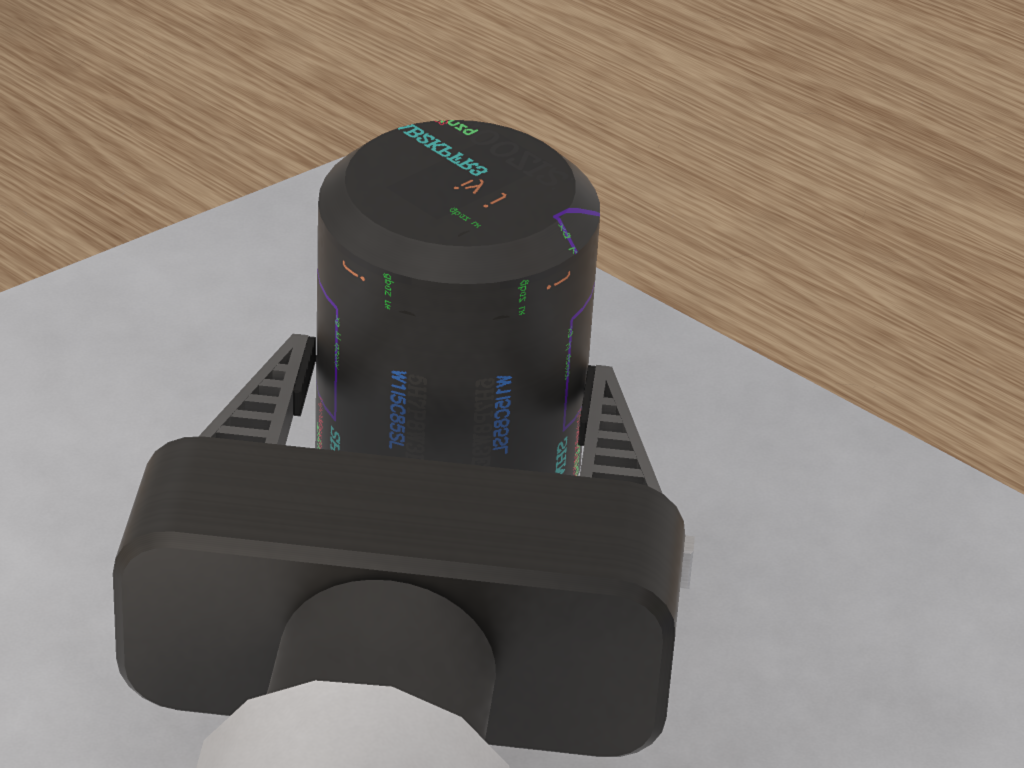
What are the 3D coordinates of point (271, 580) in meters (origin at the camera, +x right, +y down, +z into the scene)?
(-0.050, 0.041, 0.633)

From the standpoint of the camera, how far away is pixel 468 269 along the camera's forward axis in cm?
67.6

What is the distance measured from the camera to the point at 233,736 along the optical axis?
0.58 metres

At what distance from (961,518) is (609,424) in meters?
0.21

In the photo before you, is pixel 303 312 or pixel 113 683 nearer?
pixel 113 683

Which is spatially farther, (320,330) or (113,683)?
(113,683)

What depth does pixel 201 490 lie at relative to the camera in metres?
0.64

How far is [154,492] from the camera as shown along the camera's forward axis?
2.114 ft

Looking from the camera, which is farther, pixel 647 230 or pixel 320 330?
pixel 647 230

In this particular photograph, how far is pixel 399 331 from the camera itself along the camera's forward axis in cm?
68.6

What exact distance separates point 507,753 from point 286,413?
13.3 cm

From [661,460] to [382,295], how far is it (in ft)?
0.78

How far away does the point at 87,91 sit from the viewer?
3.05m

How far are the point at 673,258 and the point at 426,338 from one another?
2121 millimetres

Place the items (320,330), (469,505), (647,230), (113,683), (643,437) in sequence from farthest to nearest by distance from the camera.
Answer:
(647,230)
(643,437)
(113,683)
(320,330)
(469,505)

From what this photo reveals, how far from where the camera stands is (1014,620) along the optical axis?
2.766 feet

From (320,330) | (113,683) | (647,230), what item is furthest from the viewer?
(647,230)

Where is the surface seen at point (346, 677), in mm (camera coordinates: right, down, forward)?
(-33, 58, 602)

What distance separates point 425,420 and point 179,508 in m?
0.08

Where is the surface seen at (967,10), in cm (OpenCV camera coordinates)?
(49.1, -40.2, 328.4)

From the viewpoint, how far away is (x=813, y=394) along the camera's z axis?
3.086 feet

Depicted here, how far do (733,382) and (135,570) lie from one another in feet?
1.13

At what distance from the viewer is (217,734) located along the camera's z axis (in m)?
0.59
